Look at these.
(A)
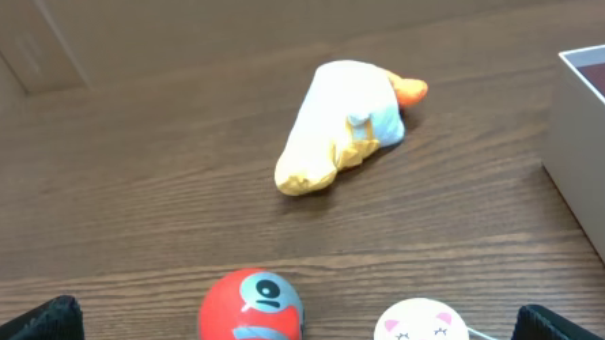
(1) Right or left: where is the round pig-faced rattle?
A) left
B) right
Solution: B) right
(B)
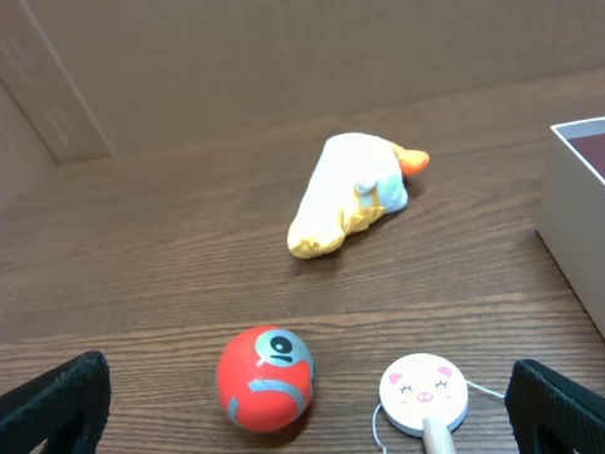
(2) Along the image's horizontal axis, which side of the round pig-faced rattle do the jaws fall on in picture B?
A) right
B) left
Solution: B) left
